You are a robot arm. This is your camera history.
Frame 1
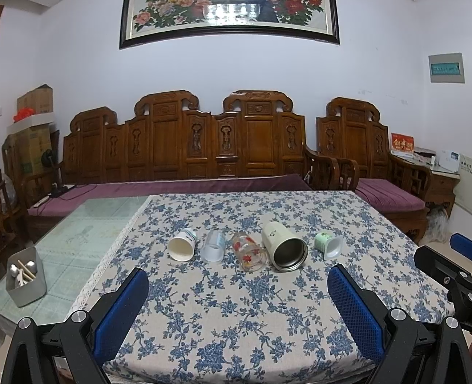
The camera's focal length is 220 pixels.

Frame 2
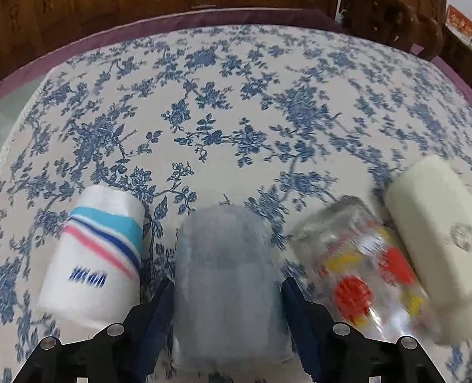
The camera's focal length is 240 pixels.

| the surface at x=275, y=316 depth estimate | 0.10 m. |
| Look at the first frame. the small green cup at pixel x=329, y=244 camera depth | 0.54 m. |
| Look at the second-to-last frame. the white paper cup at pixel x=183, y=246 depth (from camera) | 0.55 m. |
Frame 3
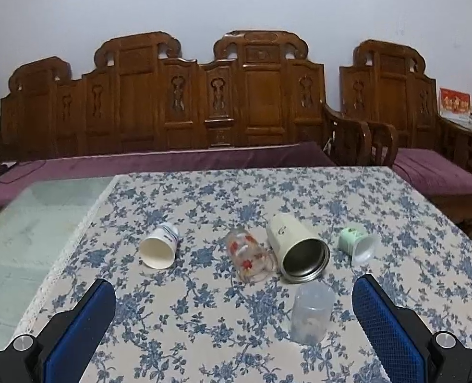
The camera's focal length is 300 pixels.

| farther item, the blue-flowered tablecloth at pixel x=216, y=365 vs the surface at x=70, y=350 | The blue-flowered tablecloth at pixel x=216, y=365. |
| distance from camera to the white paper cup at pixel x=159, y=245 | 0.53 m. |
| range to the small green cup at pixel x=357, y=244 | 0.52 m. |
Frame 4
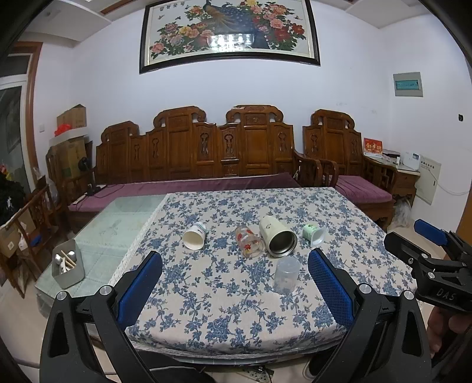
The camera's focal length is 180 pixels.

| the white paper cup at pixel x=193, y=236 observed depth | 0.55 m. |
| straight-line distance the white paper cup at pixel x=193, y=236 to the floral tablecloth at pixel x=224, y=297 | 0.22 m. |
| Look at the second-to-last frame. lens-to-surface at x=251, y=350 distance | 0.38 m. |
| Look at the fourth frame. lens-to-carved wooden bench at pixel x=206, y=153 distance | 1.60 m. |
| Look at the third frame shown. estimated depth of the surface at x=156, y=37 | 1.45 m. |
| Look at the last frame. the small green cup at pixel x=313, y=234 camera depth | 0.53 m. |
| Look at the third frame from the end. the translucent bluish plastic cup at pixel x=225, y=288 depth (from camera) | 0.10 m. |
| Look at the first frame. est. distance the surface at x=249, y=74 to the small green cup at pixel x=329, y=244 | 1.45 m. |
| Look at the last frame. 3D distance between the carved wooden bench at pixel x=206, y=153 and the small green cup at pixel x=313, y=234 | 1.30 m. |
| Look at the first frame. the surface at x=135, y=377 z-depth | 0.26 m. |
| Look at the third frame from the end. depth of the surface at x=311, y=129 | 0.24 m. |
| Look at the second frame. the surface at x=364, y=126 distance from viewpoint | 0.25 m. |
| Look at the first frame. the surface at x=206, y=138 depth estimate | 1.62 m. |
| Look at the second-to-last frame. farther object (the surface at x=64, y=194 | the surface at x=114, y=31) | The surface at x=114, y=31. |
